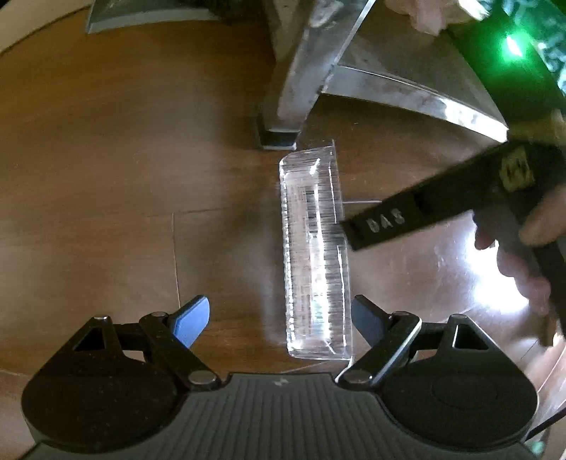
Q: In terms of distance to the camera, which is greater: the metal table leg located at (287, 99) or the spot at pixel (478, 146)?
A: The spot at pixel (478, 146).
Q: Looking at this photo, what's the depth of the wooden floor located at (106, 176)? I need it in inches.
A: 8.0 inches.
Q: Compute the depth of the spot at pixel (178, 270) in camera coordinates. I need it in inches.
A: 8.0 inches.
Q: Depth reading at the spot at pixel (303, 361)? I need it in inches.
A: 8.4 inches.
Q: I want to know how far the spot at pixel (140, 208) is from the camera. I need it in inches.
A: 8.0 inches.
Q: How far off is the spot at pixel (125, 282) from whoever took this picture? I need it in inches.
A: 7.4 inches.
